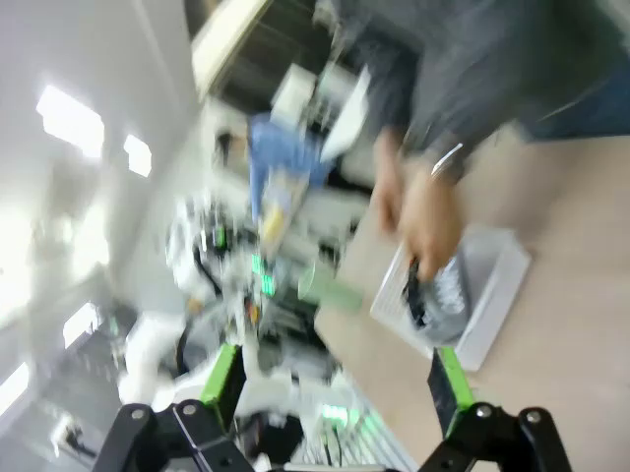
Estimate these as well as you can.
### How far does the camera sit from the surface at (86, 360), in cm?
Depth: 322.8 centimeters.

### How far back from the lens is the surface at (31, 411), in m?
2.452 meters from the camera.

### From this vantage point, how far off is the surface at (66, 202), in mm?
Estimated at 2263 millimeters.

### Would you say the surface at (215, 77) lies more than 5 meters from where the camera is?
No

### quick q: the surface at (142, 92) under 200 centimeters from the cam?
No

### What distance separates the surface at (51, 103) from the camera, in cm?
Close to 154.2 centimeters.

